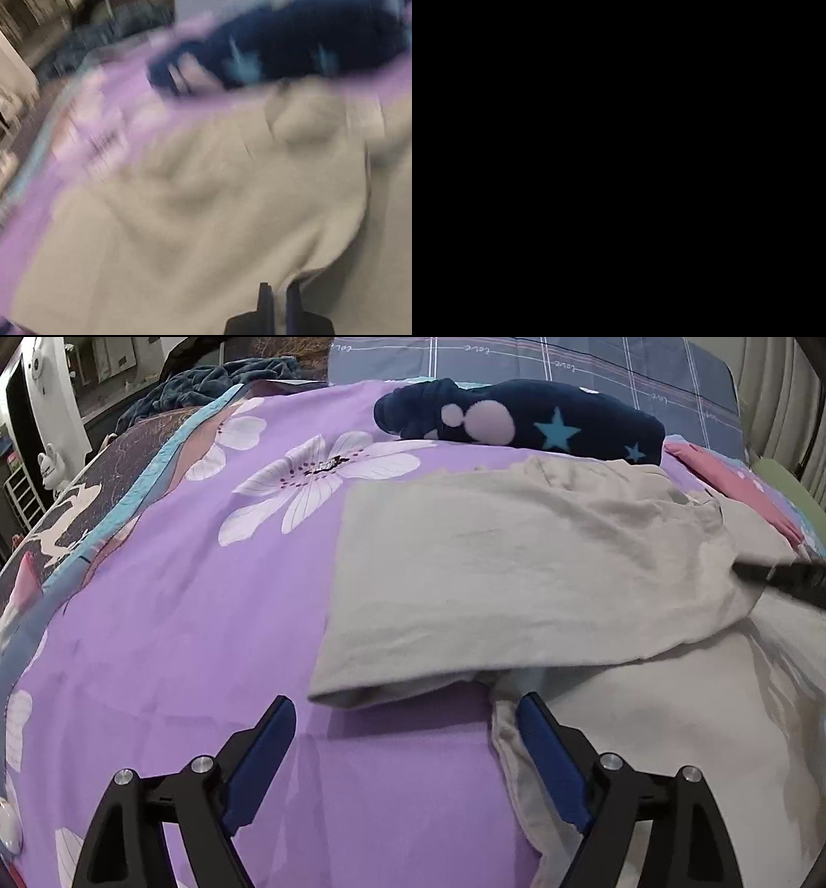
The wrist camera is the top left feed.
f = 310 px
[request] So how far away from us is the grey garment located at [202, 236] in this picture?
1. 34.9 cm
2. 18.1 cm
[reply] 2
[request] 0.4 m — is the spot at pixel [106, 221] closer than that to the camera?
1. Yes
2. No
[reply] 1
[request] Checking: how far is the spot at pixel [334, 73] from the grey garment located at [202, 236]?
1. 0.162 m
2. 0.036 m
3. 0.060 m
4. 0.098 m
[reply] 1
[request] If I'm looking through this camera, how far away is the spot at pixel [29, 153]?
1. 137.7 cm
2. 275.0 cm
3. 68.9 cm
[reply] 3
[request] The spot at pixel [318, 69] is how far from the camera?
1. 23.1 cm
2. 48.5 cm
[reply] 1
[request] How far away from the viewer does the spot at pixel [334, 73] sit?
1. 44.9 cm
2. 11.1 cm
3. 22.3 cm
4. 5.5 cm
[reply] 3
